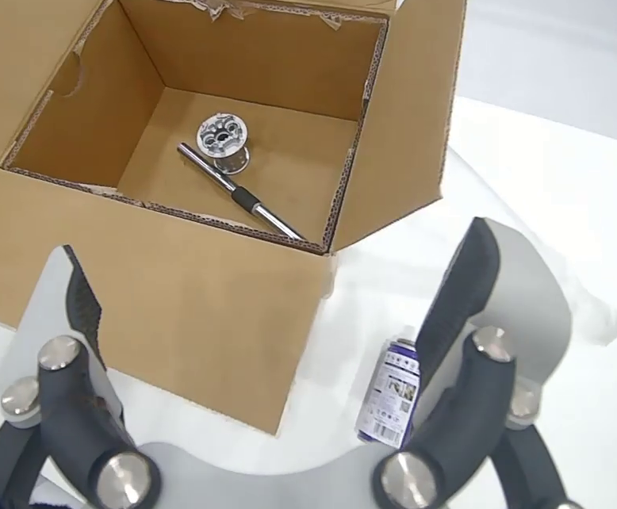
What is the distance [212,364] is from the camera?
22.3cm

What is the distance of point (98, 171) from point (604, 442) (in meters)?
0.59

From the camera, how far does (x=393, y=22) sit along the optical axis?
1.014ft

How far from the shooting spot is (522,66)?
4.070ft

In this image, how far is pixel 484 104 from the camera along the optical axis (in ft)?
1.57

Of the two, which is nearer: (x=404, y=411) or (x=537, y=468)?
(x=537, y=468)

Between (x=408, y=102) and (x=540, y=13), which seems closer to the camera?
(x=408, y=102)

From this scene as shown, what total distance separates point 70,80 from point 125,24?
9.9 centimetres

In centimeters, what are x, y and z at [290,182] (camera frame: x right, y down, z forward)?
(-2.4, -7.8, 45.4)

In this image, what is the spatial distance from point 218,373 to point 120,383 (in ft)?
0.83

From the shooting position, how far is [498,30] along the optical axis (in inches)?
50.88

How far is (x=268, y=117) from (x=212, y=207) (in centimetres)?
13.9

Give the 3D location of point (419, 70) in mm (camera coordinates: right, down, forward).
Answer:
(68, -110, 227)

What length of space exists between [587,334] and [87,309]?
456 mm

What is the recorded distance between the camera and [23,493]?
7.3 cm

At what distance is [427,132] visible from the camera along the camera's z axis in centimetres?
19.4

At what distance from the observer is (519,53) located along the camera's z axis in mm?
1257

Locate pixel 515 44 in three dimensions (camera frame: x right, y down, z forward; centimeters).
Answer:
(72.4, -71.4, 127.0)

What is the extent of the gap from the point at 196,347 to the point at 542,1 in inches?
68.79

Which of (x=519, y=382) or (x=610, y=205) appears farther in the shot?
(x=610, y=205)

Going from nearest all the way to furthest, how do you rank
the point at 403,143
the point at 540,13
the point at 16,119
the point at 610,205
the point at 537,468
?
the point at 537,468 → the point at 403,143 → the point at 16,119 → the point at 610,205 → the point at 540,13

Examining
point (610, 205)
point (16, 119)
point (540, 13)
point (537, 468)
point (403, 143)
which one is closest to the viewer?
point (537, 468)

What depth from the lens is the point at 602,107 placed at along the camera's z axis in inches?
46.50
